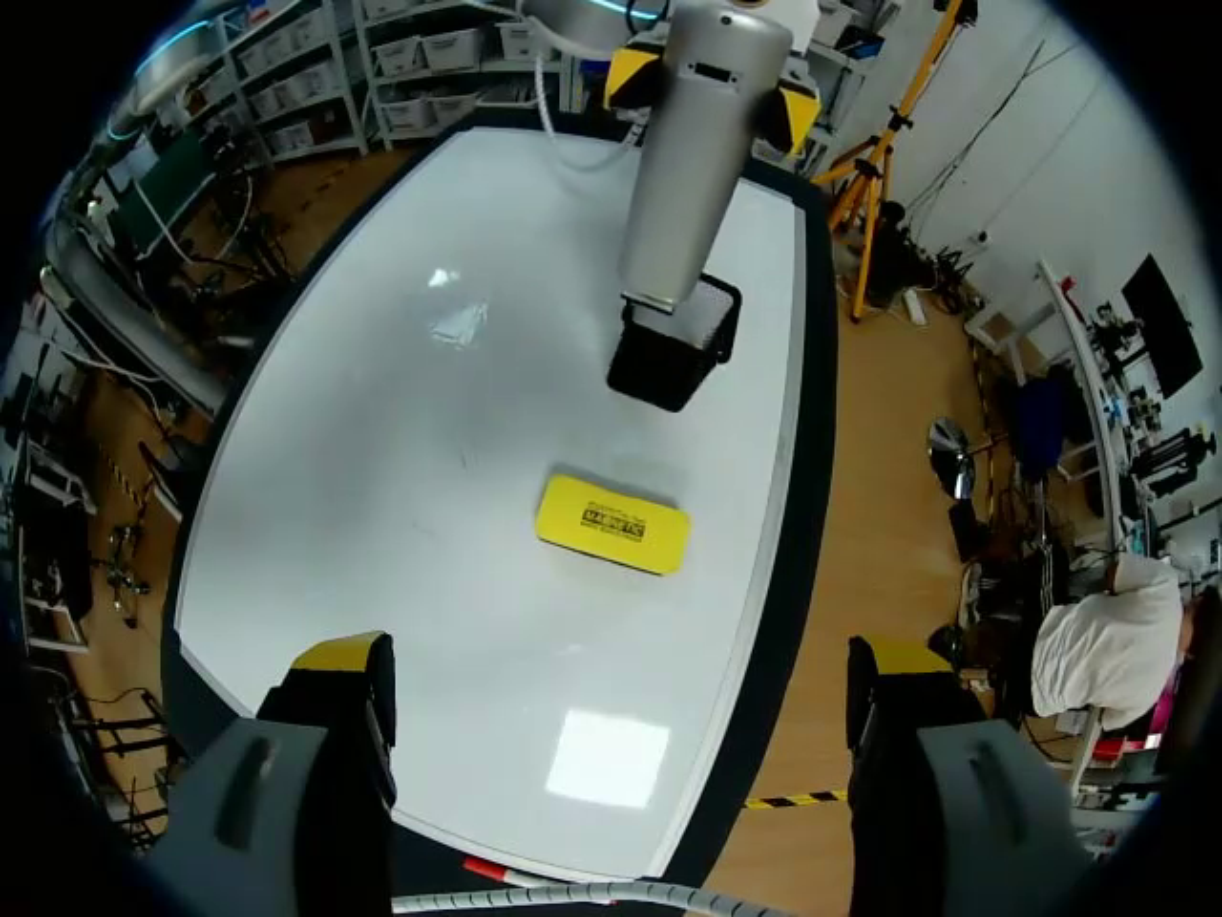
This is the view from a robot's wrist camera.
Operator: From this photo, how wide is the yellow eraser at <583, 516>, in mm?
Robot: 47
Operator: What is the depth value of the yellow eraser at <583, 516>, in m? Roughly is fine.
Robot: 0.29
